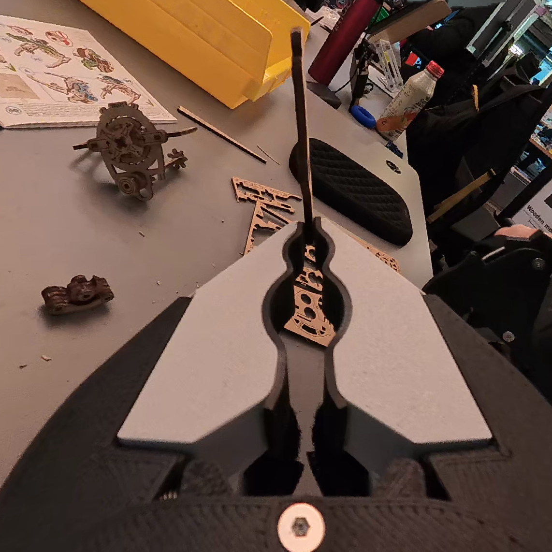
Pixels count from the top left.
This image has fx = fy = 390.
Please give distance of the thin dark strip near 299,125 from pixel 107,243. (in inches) 7.2 inches.
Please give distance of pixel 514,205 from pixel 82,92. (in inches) 31.1 inches.
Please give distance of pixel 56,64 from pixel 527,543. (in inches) 16.9 inches.
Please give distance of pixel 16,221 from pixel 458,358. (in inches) 9.8 inches.
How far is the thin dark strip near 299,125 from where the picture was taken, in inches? 4.6 inches.
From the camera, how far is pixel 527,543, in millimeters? 50 millimeters.
